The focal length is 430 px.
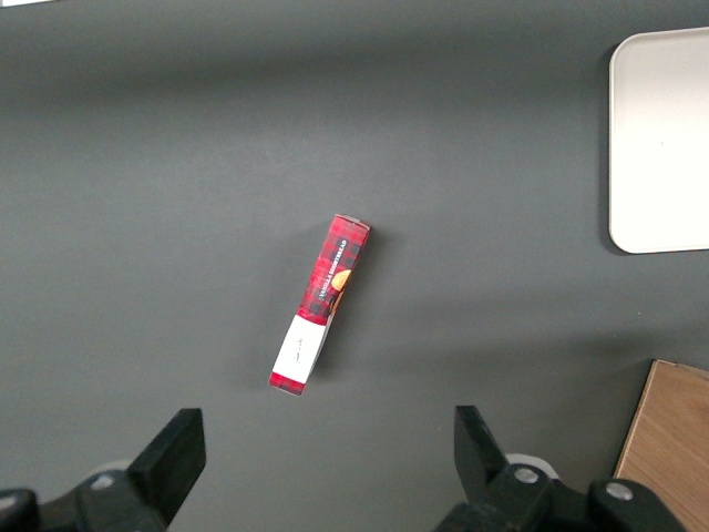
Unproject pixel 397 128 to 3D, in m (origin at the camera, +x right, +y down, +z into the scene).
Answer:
(0.049, -0.177, 0.527)

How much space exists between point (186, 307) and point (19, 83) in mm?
346

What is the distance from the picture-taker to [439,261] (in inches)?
21.46

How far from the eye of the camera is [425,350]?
562mm

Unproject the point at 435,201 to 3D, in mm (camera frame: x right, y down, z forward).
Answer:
(98, -88, 536)

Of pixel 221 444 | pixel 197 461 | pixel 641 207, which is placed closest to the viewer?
pixel 197 461

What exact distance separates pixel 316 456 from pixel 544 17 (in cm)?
62.5

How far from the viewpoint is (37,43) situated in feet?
1.74

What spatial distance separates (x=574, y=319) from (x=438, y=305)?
0.577ft

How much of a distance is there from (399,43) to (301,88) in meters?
0.13

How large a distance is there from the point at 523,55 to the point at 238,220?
1.316 feet

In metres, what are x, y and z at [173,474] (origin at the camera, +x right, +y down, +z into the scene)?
(-0.051, 0.057, 0.119)

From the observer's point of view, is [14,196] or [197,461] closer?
[197,461]

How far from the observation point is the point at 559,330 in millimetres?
552

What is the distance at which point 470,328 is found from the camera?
55.6 cm

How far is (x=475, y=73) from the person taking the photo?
51.5cm

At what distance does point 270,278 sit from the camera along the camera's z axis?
557 mm

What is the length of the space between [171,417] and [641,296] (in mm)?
665

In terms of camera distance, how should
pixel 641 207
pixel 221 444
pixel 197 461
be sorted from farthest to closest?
pixel 221 444
pixel 641 207
pixel 197 461

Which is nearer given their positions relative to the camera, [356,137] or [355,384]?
[356,137]

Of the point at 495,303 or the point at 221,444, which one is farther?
the point at 221,444

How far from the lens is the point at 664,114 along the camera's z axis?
1.692 feet

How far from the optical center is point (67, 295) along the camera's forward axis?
0.57m
